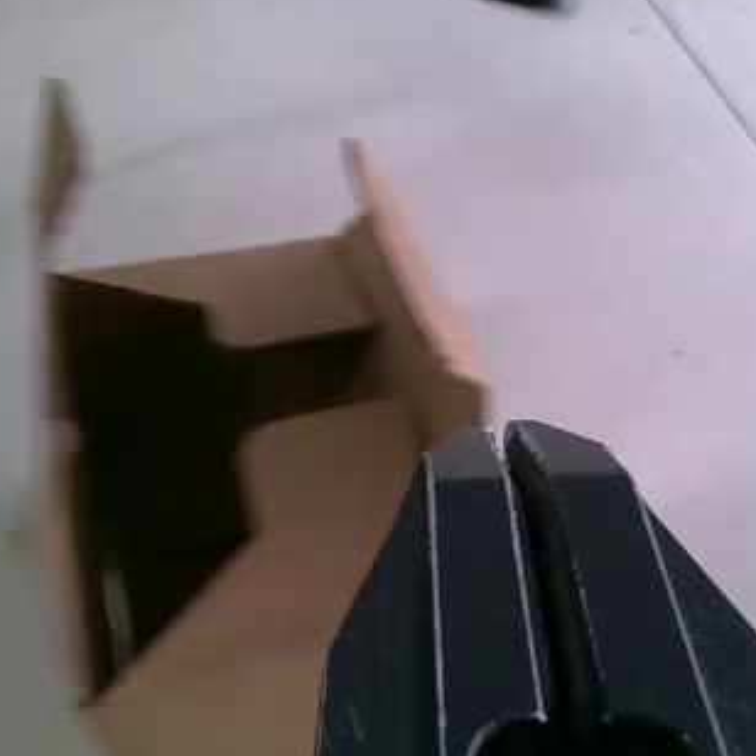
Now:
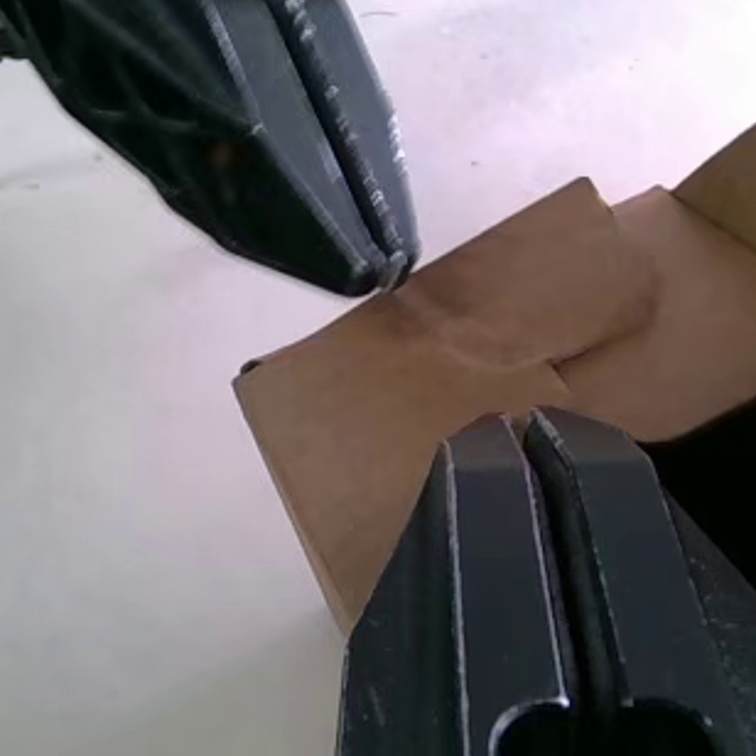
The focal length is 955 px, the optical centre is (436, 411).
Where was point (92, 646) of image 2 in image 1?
out of view
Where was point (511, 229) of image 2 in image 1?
[207, 256]
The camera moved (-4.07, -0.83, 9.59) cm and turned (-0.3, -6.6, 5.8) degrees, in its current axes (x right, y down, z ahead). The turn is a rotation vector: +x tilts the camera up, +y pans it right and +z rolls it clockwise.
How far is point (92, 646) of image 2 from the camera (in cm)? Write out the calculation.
In image 1: out of view, so can't triangulate
Depth ≈ 15.6 cm
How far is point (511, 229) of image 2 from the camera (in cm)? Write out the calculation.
In image 1: (207, 256)
Lens distortion: small
Without the rotation = (207, 256) rotated by (0.3, 6.6, -5.8) degrees = (306, 272)
Disparity in x = 306 − 511 = -205 px
Pixels from centre = 306 − 436 = -130 px
Depth = (focal length × move right − pixels from centre × move ahead) ÷ disparity = (955 × (-4.07) − (-130) × 9.59) ÷ (-205) = (-3886.85 − (-1246.7)) ÷ (-205) = -2640.15 ÷ (-205) = 12.9 cm
